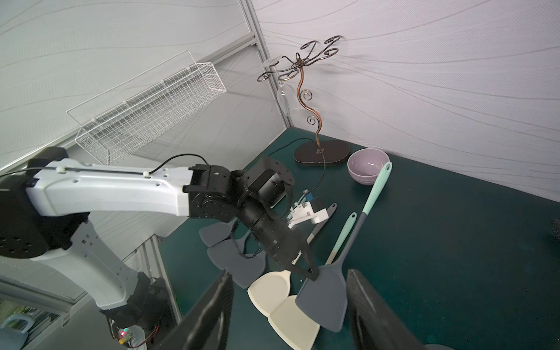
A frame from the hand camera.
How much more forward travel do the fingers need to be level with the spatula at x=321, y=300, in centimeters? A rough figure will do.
Roughly 17 centimeters
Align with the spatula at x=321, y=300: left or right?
Right
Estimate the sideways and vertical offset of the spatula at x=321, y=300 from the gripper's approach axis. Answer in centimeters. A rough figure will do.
Right 6 centimeters, down 28 centimeters
